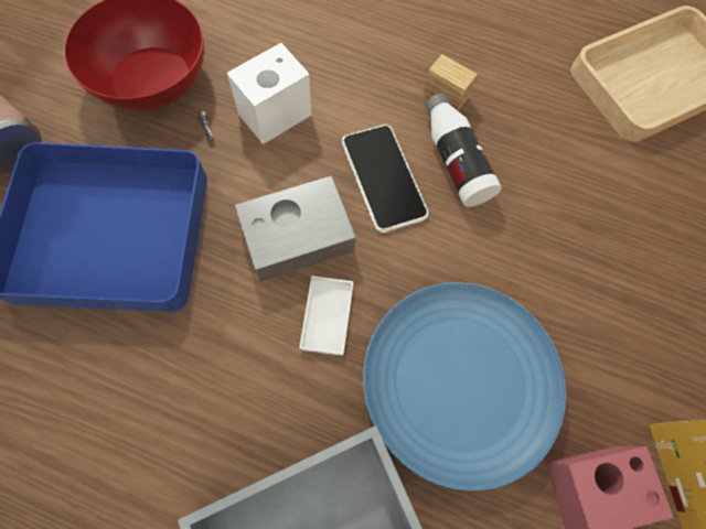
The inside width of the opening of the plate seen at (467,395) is 0.212m.
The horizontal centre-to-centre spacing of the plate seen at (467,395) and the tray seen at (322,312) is 0.163m.
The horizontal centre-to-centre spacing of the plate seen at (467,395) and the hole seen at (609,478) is 0.153m.
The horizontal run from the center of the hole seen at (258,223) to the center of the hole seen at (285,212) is 0.033m.
